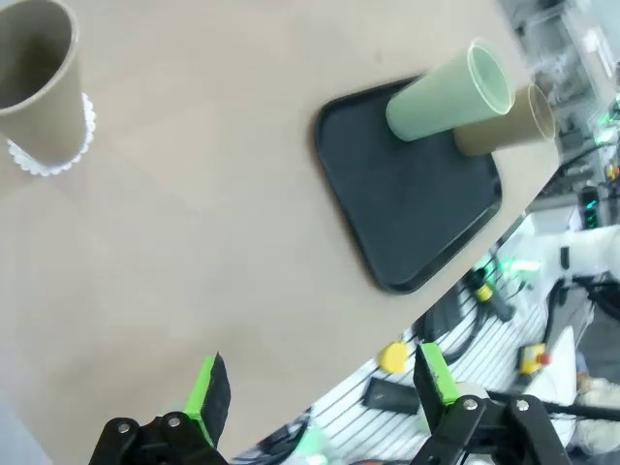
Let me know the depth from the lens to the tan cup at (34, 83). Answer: 20.8 centimeters
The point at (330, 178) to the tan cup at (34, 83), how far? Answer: 32.2 centimeters
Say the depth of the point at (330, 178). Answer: 39.5 centimeters
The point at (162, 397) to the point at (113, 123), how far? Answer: 27.7 centimeters
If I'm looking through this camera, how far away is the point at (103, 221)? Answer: 29.2 centimeters
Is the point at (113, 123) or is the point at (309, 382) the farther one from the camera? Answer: The point at (309, 382)
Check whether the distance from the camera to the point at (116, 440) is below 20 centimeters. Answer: Yes
